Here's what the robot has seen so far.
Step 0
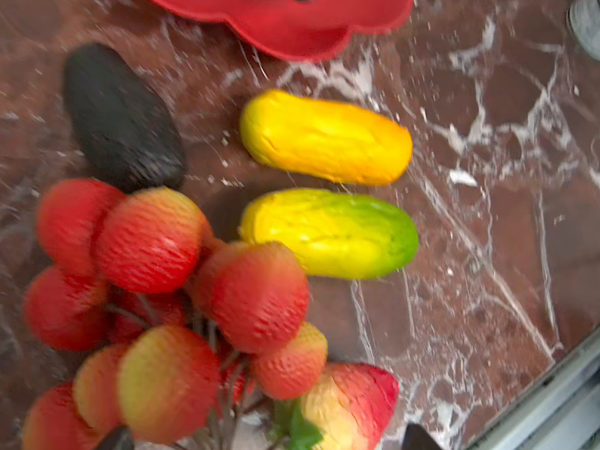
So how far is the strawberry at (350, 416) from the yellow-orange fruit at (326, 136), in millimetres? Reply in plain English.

Best guess: 150mm.

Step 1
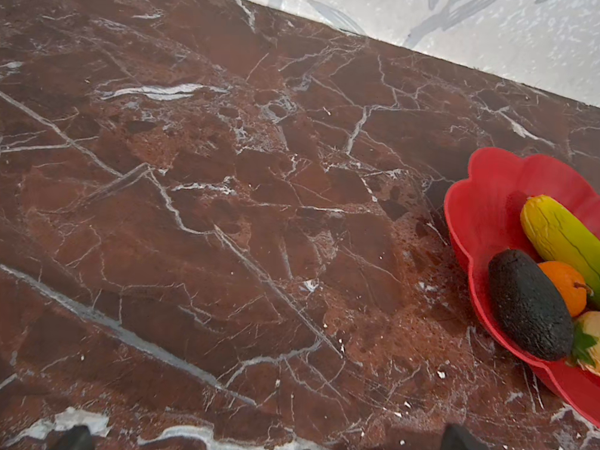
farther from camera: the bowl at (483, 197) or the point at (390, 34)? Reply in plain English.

The point at (390, 34) is further away.

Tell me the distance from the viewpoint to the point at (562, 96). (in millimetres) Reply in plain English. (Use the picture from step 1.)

Looks like 646mm.

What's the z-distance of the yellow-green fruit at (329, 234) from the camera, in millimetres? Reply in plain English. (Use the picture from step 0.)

It's roughly 227mm from the lens.

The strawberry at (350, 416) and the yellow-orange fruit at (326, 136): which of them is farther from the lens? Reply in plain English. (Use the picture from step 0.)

That would be the yellow-orange fruit.

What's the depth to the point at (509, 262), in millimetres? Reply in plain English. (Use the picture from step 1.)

Maybe 372mm.

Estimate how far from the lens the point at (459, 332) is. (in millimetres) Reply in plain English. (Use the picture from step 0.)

Close to 303mm.

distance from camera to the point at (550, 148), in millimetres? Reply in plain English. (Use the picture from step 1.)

Approximately 562mm.

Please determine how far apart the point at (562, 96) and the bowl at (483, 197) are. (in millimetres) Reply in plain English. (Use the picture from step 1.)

Around 343mm, point to point.

